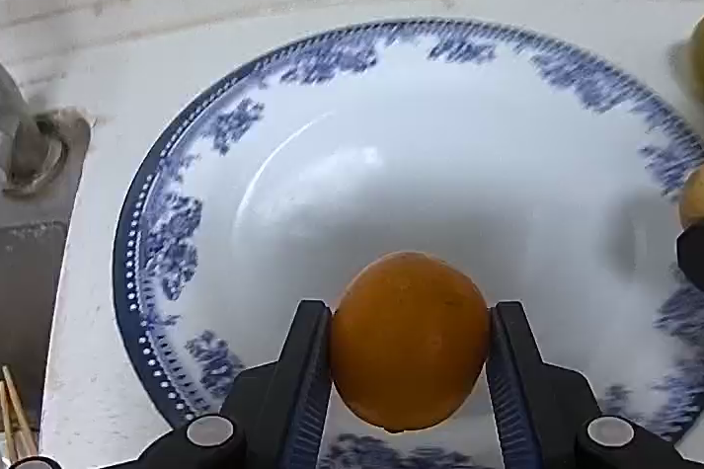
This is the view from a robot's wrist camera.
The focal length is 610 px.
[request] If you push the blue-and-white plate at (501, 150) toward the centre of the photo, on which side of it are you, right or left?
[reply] Right
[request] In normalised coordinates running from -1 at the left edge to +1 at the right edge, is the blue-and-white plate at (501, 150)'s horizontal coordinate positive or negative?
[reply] Positive
